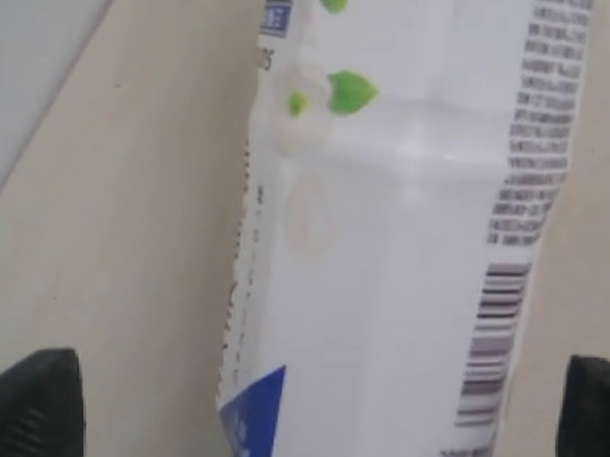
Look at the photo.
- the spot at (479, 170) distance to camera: 11.4 centimeters
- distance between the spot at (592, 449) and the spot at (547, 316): 6.4 centimeters
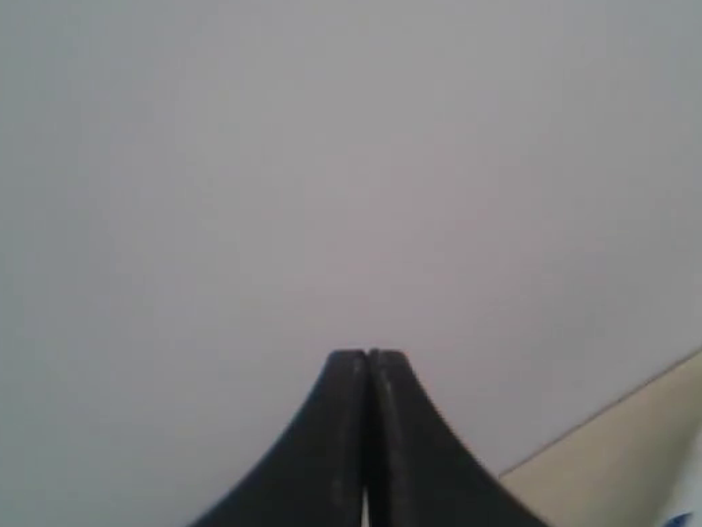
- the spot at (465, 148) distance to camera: 33.1 centimeters
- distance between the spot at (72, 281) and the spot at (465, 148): 20.9 centimeters
